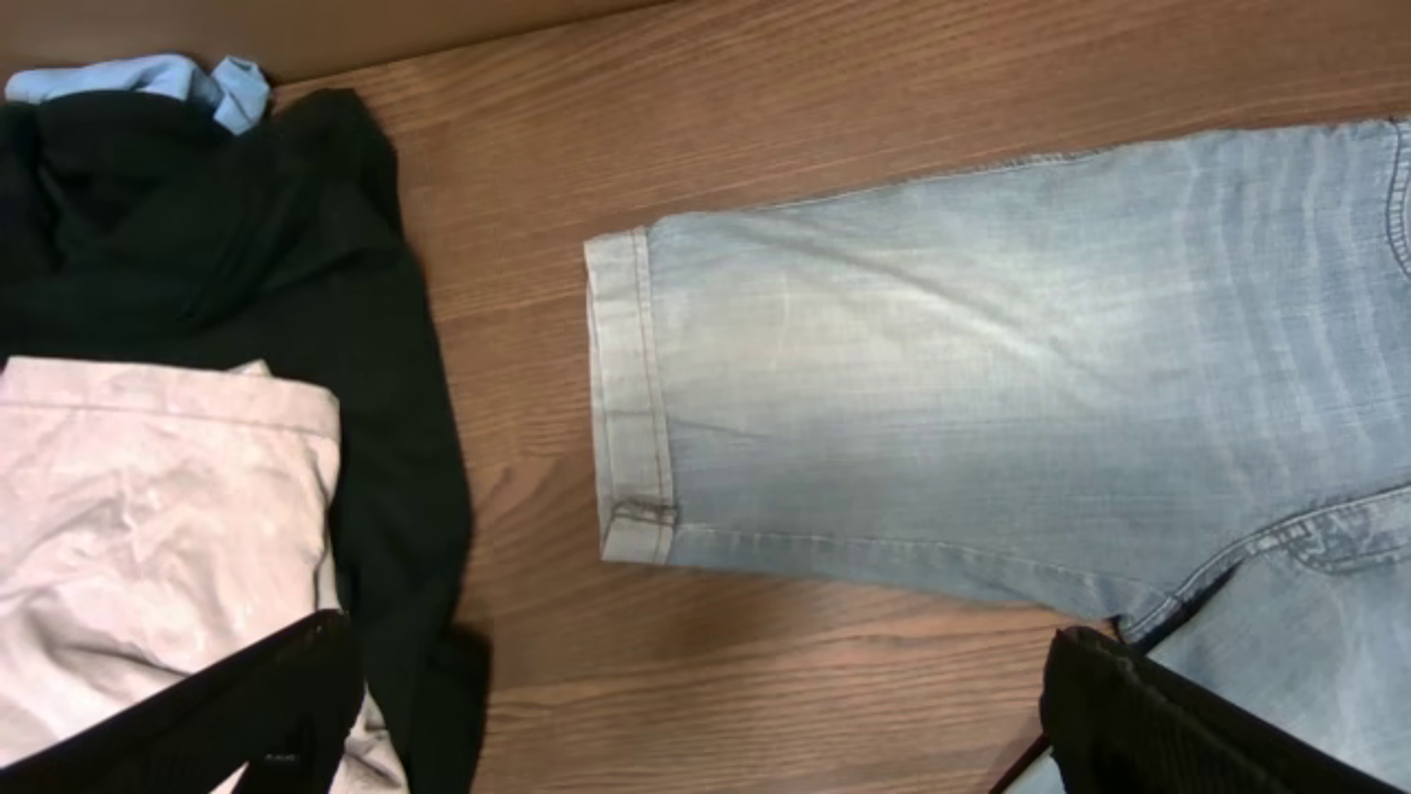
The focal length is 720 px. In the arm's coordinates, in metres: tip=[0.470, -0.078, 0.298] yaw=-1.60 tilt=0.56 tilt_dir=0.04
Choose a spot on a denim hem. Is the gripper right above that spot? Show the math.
Denim hem: pixel (633, 488)
Going straight down, the gripper lands at: (730, 516)
Offset right in the image ≈ -0.055 m
Offset up in the image ≈ 0.014 m
Image right, in the arm's axes = (cos(yaw), sin(yaw)) = (cos(-1.60), sin(-1.60)) = (-0.029, -1.000)
Image up, in the arm's axes = (-sin(yaw), cos(yaw)) = (1.000, -0.029)
Move = offset right × image right + offset up × image up = -0.055 × (-0.029, -1.000) + 0.014 × (1.000, -0.029) = (0.016, 0.055) m
New position = tip + move = (0.470, -0.078) + (0.016, 0.055) = (0.486, -0.023) m
Length of the move = √(0.016² + 0.055²) = 0.057 m
Lined up (within 0.02 m)? 0.057 ≥ 0.02, so no
